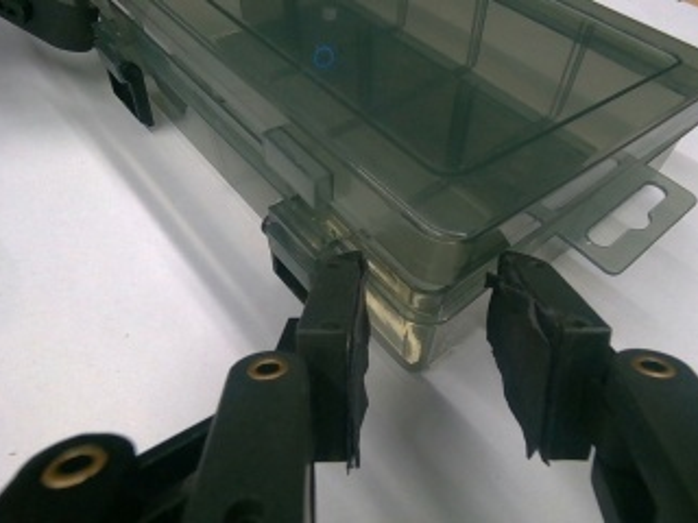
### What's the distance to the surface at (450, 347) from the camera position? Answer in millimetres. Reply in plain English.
Measured from the camera, the surface at (450, 347) is 128 mm away.

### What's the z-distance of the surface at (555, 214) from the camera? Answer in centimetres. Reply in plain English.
Seen from the camera, the surface at (555, 214) lies at a depth of 8.9 cm.

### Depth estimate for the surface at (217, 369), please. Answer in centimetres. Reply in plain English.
The surface at (217, 369) has a depth from the camera of 13.2 cm.

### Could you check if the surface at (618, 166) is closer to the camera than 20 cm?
yes

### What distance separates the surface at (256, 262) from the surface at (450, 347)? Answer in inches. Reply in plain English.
A straight line from the surface at (256, 262) to the surface at (450, 347) would be 2.6 in long.

